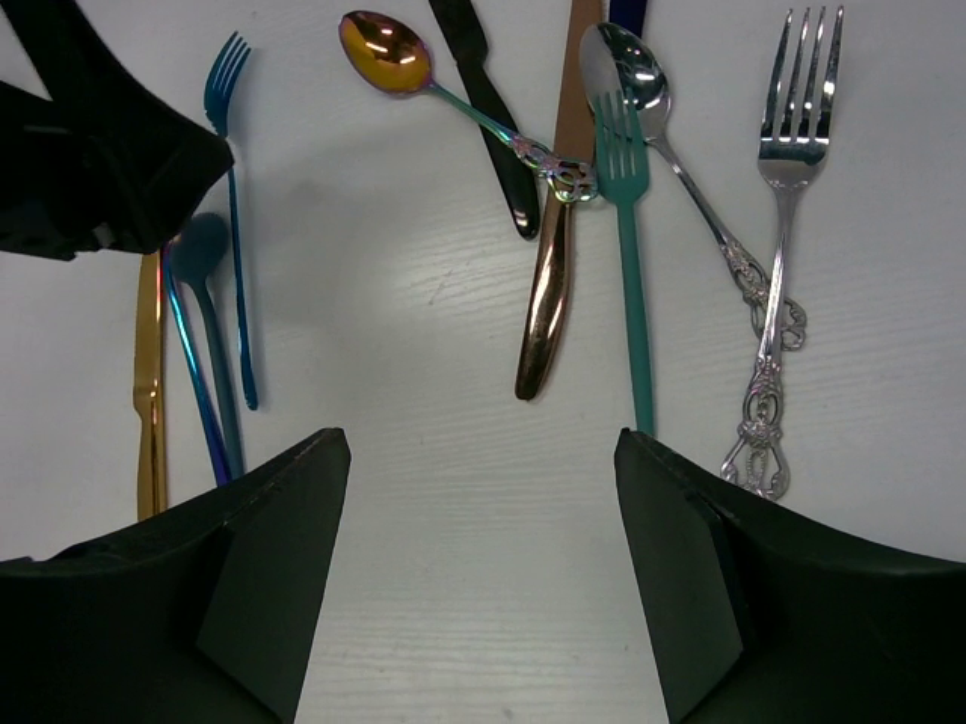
**If this photo were turned upside down, would the silver fork seen at (790, 154) show up to the left or right of the teal fork seen at (622, 172)?
(A) right
(B) left**
B

**Rotate the picture 270 degrees clockwise. Does the silver fork seen at (790, 154) end up below or above the blue spoon seen at (199, 249)?
(A) above
(B) below**
A

**Should the camera swing right or left to bring the blue spoon seen at (199, 249) toward the centre of the view?
(A) right
(B) left**
B

